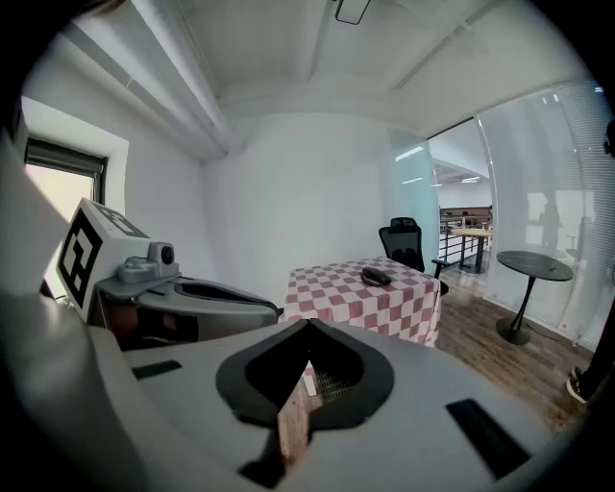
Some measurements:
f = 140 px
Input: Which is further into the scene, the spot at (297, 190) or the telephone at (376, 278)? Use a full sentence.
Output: From the camera's viewpoint, the farther of the spot at (297, 190) and the telephone at (376, 278) is the spot at (297, 190).
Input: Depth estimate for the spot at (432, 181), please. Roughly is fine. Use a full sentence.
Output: The distance between the camera and the spot at (432, 181) comes out to 176 cm.
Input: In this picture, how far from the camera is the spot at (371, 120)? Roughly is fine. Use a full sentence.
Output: The range from the camera to the spot at (371, 120) is 151 cm.
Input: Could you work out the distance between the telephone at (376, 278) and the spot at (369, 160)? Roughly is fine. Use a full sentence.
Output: In the real scene, the telephone at (376, 278) and the spot at (369, 160) are separated by 159 cm, point to point.
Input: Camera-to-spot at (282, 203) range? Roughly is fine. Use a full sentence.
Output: The spot at (282, 203) appears at a camera distance of 156 cm.
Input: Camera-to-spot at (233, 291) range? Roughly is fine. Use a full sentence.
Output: Measured from the camera, the spot at (233, 291) is 12 cm away.
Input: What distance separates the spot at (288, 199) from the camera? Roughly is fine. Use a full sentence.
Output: The picture puts the spot at (288, 199) at a depth of 157 cm.
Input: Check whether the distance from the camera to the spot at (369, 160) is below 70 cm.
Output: no
